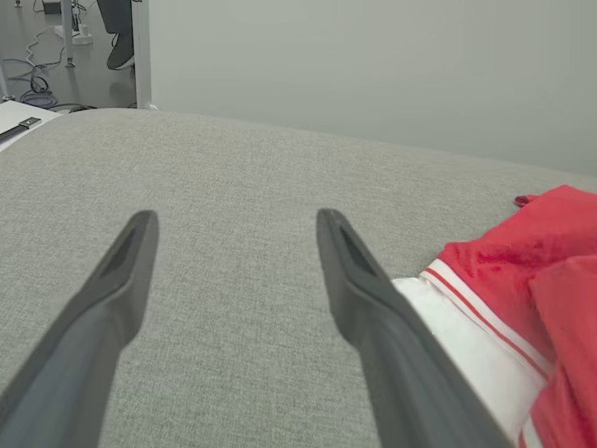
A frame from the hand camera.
the point at 100,323 range from camera (mm):
69
foreground pick, the point at 570,12 vs the point at 207,350:
point at 207,350
Distance (the point at 44,71, the point at 570,12) (mm):
1536
